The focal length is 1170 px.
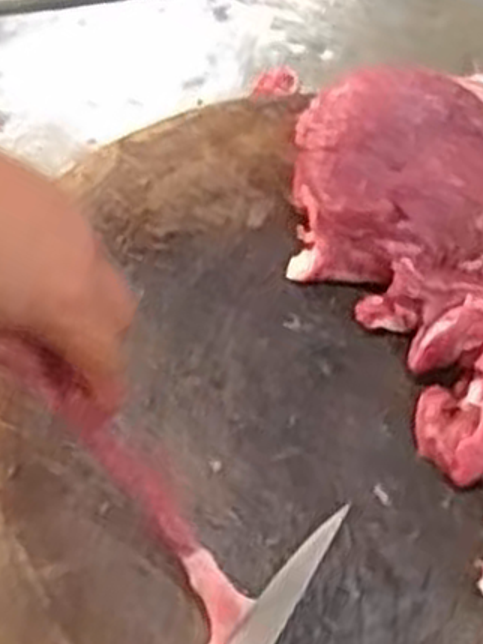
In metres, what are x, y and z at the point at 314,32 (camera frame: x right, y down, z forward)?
(0.047, -0.186, 0.743)

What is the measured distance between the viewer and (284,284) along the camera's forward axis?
22.24 inches

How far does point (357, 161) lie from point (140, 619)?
22.8 cm

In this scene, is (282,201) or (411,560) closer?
(411,560)

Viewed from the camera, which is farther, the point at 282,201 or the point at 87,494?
the point at 282,201

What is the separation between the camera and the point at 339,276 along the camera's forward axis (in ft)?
1.83

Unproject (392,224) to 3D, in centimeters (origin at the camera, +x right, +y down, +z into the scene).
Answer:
(7.0, -4.5, 53.9)

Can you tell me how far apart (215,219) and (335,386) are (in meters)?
0.11

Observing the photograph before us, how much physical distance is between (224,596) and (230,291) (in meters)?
0.15

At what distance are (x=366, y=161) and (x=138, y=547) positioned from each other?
0.671ft

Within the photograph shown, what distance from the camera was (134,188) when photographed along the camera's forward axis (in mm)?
595

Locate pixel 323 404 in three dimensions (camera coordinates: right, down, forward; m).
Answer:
(0.037, 0.037, 0.532)

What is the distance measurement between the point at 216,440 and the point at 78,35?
1.140 ft

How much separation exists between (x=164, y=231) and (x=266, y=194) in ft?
0.18

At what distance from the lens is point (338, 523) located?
49.6 centimetres

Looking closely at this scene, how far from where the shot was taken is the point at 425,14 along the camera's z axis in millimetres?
756

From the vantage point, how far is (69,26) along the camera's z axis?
747mm

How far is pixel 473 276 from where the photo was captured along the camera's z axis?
544 mm

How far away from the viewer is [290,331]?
55.3cm

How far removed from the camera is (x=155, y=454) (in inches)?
20.47
